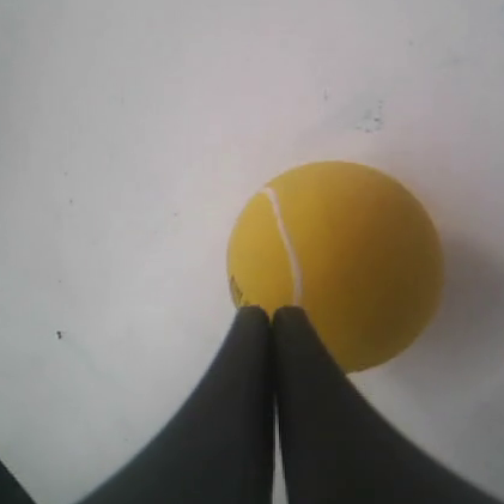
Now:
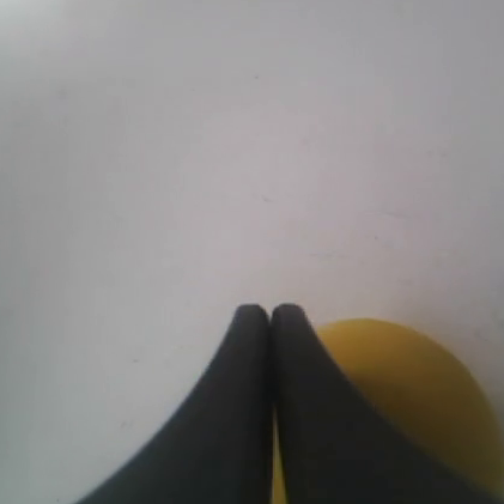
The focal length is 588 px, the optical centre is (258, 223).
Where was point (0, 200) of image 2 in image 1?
out of view
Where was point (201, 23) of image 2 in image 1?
out of view
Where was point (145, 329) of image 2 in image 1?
[159, 44]
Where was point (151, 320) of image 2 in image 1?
[164, 35]
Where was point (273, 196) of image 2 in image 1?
out of view
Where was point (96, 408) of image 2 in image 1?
[120, 115]
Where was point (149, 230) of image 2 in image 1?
out of view
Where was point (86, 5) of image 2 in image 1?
out of view
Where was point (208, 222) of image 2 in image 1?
out of view
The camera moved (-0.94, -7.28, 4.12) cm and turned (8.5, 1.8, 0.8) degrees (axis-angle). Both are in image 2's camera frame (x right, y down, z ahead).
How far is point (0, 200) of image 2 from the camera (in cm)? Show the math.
Same point in image 1: out of view, so can't triangulate
Depth ≈ 24.7 cm
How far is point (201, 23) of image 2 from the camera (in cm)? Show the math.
Same point in image 1: out of view, so can't triangulate
Depth ≈ 21.4 cm
